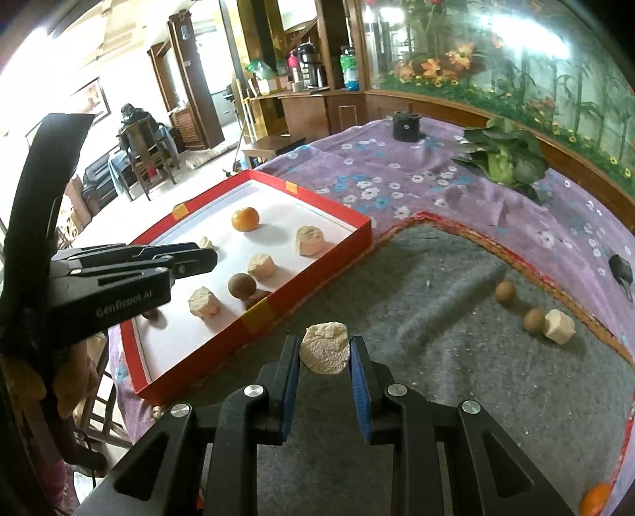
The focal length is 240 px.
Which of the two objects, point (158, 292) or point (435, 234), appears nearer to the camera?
point (158, 292)

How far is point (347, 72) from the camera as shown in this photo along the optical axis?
1.055 metres

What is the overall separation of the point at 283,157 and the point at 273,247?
0.254 metres

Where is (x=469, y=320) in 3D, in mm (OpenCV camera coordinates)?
(126, 33, 178)

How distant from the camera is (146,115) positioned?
67.75 inches

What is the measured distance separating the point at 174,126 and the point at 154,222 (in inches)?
109.91

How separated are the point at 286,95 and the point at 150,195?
224.3 centimetres

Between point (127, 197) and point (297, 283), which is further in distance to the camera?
point (127, 197)

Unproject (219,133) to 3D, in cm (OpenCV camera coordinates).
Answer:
(-153.0, -225.1, 298.7)

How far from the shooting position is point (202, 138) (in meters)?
2.953

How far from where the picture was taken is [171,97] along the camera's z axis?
2811 millimetres

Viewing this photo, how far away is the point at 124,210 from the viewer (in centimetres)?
237.3

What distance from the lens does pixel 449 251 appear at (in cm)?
22.4

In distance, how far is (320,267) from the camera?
20.6 cm

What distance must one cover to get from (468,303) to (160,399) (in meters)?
0.275

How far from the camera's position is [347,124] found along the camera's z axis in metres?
1.311

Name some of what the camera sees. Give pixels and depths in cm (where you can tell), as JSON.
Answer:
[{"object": "thermos flask", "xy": [308, 64]}, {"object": "grey mat", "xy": [457, 358], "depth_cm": 16.0}, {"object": "wooden sideboard", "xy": [318, 108], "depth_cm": 125.2}, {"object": "pale fruit chunk", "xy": [326, 352], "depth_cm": 11.3}, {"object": "wooden doorway", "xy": [195, 84]}]

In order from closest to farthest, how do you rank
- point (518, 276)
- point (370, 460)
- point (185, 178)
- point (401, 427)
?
point (401, 427), point (370, 460), point (518, 276), point (185, 178)
